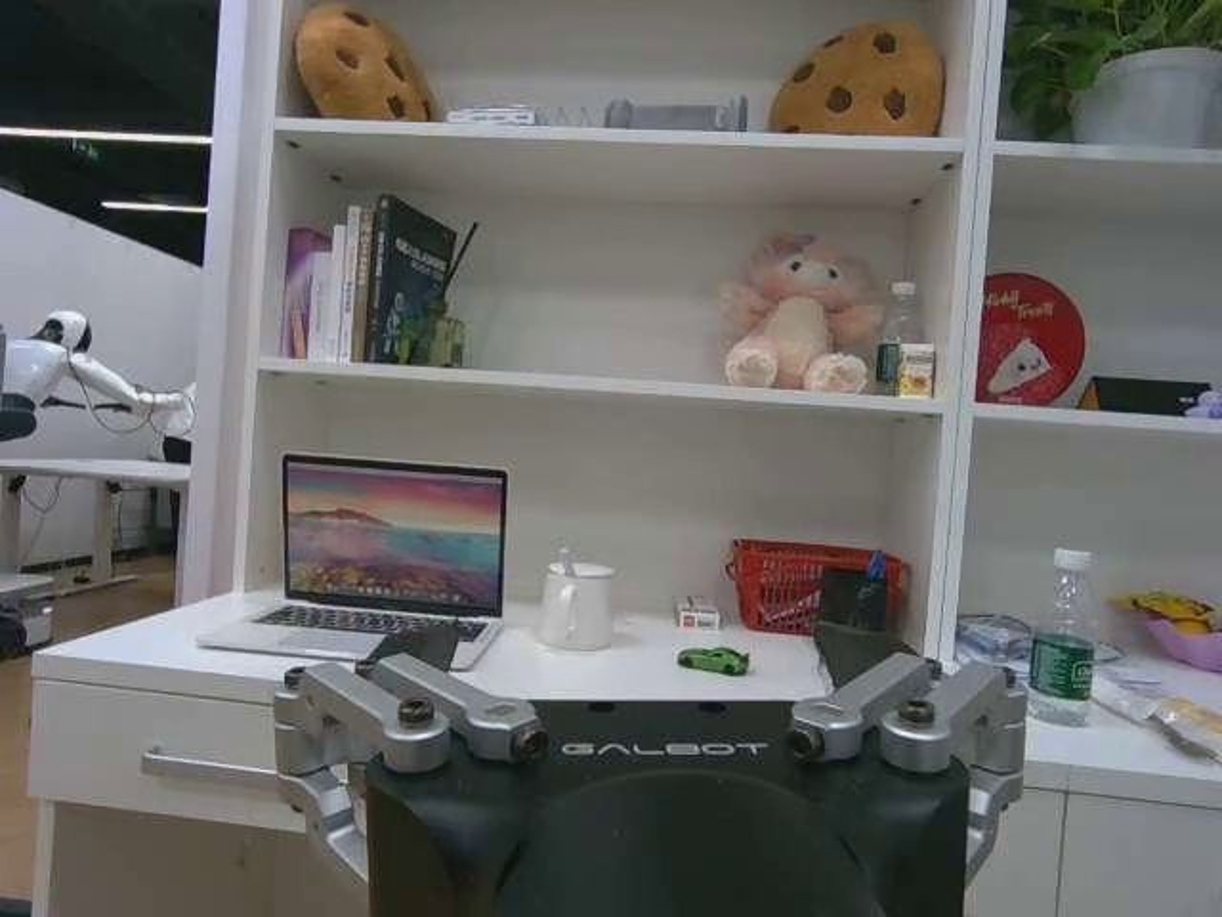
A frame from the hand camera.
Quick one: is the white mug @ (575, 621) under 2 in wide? No.
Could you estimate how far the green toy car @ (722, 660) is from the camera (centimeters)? 85.2
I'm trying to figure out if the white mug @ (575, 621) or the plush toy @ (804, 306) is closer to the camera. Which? white mug
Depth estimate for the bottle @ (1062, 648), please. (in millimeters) 753
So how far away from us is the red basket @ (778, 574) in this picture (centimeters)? 106.7
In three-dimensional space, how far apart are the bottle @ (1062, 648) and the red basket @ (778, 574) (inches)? 15.1
